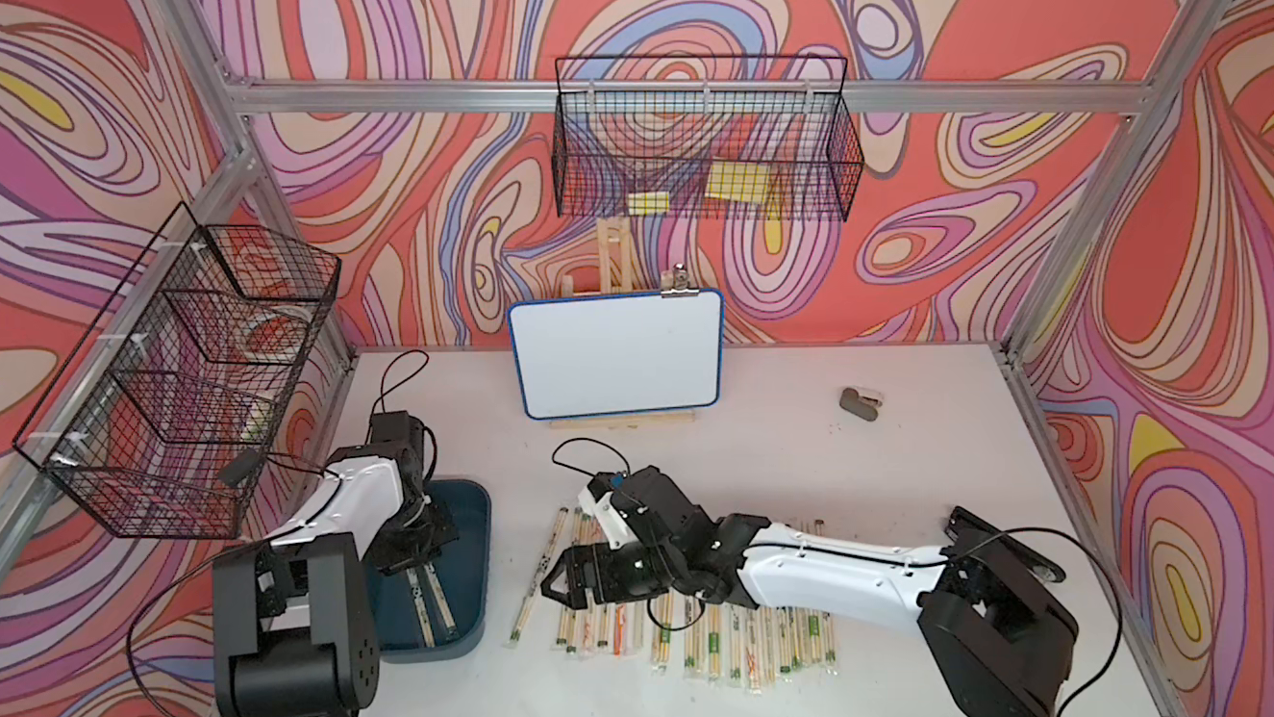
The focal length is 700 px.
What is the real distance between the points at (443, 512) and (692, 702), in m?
0.381
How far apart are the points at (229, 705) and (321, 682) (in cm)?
6.2
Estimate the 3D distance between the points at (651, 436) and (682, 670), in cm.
36.1
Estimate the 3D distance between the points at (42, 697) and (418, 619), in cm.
37.0
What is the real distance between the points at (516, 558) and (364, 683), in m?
0.466
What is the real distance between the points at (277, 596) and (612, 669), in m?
0.470
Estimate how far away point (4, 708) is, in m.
0.616
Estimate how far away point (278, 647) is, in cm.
49.2
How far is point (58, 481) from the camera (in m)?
0.621
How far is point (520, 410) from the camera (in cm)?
106.8
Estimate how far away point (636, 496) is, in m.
0.682
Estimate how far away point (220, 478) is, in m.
0.740
